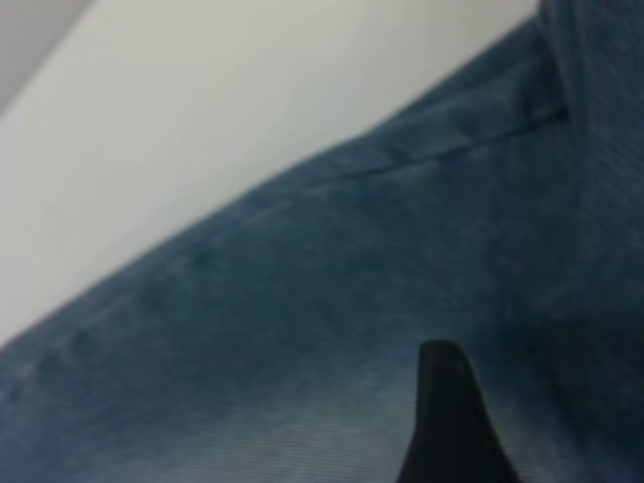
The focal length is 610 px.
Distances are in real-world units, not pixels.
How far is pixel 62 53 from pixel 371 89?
15.1 centimetres

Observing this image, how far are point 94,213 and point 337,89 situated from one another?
11.5 cm

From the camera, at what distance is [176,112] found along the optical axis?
0.265m

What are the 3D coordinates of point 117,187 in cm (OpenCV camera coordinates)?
(-9.0, -2.6, 26.4)

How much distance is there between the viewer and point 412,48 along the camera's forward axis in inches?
9.52

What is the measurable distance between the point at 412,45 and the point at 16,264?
18.9cm

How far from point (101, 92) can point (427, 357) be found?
22.2cm

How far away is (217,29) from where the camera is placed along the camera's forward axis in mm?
269

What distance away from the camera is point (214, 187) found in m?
0.250

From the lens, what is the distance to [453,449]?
0.281 feet

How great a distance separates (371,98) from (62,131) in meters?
0.142

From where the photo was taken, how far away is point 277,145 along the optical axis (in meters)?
0.247

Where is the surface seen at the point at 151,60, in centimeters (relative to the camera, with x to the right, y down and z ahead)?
(-7.9, -8.4, 27.6)

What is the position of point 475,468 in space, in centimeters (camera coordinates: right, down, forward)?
(1.9, 2.8, 8.0)

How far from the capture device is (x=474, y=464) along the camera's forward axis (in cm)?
8.2

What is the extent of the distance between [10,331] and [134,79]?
12.0cm

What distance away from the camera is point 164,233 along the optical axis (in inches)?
9.87

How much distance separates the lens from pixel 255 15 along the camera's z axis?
266 millimetres
